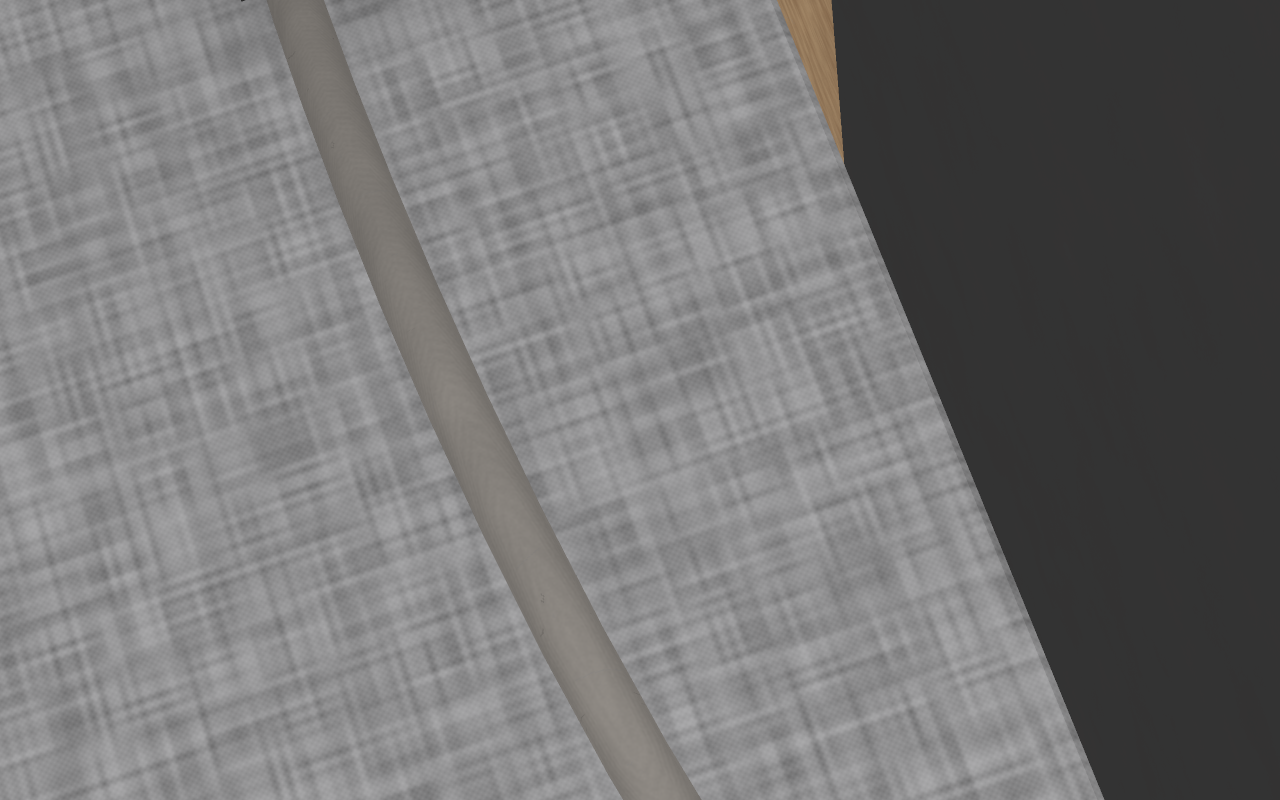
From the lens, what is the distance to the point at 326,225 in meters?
0.918

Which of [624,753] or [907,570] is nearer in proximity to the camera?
[624,753]

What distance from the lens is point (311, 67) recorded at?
0.688m

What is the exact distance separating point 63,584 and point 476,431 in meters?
0.298

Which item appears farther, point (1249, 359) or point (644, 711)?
point (1249, 359)

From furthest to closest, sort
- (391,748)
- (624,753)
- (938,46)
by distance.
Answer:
(938,46) → (391,748) → (624,753)

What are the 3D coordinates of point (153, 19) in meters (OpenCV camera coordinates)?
(-0.144, -0.112, 0.950)

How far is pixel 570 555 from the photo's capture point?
0.871 metres

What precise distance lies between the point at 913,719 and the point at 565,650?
269 mm

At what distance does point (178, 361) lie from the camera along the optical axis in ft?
2.969

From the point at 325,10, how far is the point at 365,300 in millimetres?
206

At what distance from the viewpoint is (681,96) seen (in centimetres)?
92.3

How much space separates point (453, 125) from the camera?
36.48 inches

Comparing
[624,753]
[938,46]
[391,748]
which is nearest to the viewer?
[624,753]

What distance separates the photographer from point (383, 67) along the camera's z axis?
0.936m

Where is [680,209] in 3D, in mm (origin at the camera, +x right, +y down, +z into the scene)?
(11, -54, 909)

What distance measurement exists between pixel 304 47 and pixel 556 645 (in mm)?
169

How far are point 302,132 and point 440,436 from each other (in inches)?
12.87

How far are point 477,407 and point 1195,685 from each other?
21.54 inches

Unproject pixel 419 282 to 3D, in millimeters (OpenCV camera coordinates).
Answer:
(-44, -23, 639)

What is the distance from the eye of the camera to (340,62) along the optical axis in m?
0.691

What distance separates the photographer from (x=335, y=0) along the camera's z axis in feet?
3.107
